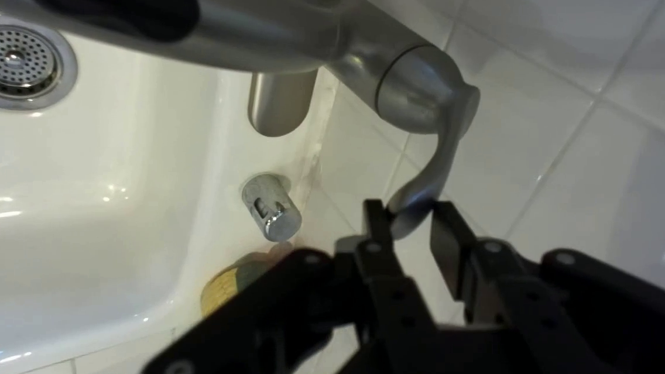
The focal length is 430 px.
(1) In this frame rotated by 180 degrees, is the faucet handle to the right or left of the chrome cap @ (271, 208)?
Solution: Left
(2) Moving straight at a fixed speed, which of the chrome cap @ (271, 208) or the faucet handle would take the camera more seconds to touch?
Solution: The chrome cap
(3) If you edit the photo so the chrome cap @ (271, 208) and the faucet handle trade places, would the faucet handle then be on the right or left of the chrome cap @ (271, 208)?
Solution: Left
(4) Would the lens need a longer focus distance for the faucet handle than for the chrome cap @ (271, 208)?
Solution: No
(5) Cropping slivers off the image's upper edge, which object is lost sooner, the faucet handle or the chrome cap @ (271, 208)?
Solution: The faucet handle
